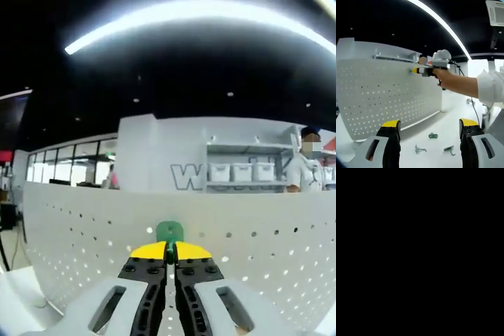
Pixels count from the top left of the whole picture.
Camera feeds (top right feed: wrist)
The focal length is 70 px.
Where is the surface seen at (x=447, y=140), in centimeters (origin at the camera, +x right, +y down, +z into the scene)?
(11.8, 25.9, 25.0)

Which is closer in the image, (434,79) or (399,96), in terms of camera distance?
(399,96)

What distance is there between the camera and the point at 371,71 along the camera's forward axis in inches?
10.45

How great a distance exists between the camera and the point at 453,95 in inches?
49.41

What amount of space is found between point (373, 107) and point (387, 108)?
7.2cm

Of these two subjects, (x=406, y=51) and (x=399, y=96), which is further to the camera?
(x=406, y=51)

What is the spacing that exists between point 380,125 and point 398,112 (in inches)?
4.78

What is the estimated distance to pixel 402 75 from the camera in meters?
0.374

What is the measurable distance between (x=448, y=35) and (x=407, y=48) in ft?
6.398

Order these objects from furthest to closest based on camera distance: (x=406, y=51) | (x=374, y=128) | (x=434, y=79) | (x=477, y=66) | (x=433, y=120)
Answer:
(x=477, y=66) > (x=406, y=51) > (x=434, y=79) > (x=433, y=120) > (x=374, y=128)

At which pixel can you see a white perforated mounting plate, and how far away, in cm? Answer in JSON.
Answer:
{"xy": [382, 94], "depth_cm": 30.3}

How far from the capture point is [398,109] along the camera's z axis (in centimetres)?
35.6

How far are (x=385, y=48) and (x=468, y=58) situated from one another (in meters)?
5.146

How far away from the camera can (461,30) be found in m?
1.961

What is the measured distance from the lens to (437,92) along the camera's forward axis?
58.2cm

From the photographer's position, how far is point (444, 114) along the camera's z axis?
530 millimetres

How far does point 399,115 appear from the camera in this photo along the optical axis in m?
0.358

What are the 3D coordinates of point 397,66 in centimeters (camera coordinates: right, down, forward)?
(-11.2, -8.7, 35.2)

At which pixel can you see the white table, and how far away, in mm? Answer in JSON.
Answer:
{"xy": [452, 126], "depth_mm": 358}
